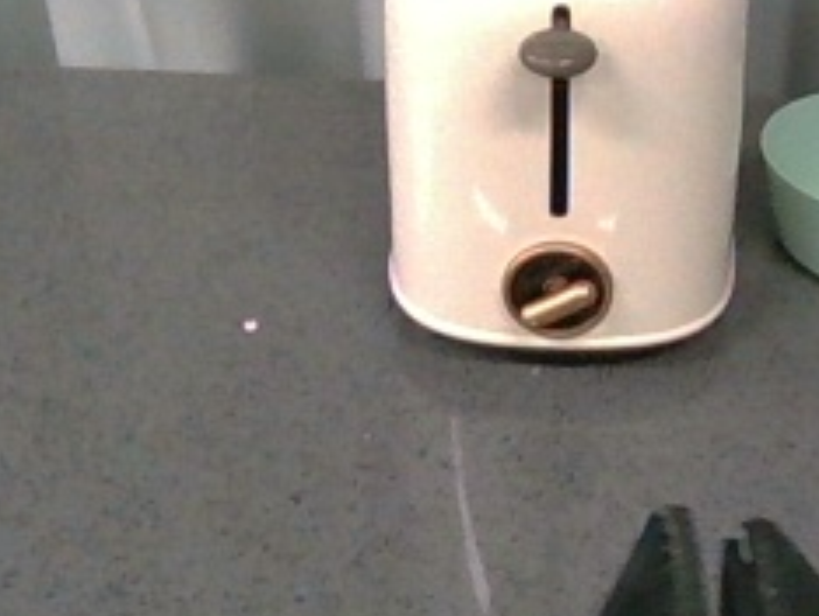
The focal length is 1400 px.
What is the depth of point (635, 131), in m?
0.47
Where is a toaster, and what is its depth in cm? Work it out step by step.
Pixel: (561, 40)
Edge pixels: (386, 75), (743, 75)
Apparent span = 743 - 386 = 357 px
Real span ≈ 12.3 cm
Distance from the camera = focal length * real span / apparent span = 1400 * 12.3 / 357 = 48.2 cm
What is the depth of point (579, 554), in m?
0.45
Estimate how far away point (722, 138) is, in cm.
49.5
